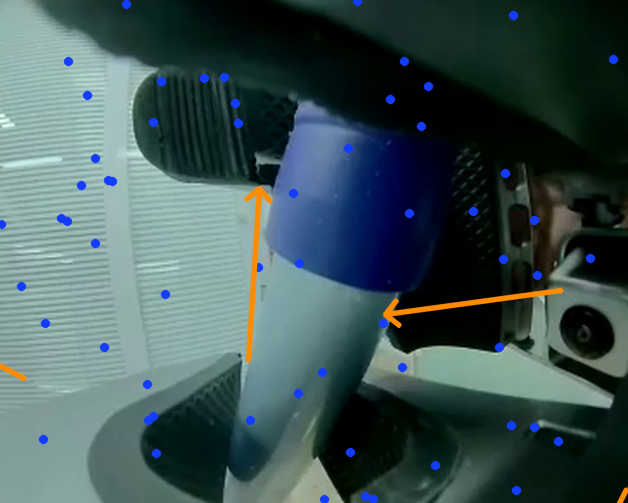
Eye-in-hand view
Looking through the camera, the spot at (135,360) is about 773 mm away.
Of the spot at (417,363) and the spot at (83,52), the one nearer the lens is the spot at (83,52).
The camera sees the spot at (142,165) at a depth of 774 mm.
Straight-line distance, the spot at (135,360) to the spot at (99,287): 295 mm.
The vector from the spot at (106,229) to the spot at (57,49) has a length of 807 mm.
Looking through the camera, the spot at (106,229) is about 713 mm away.
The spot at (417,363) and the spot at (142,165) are 1817 mm apart.
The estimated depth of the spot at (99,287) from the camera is 705 mm.
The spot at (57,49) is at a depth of 539 mm.
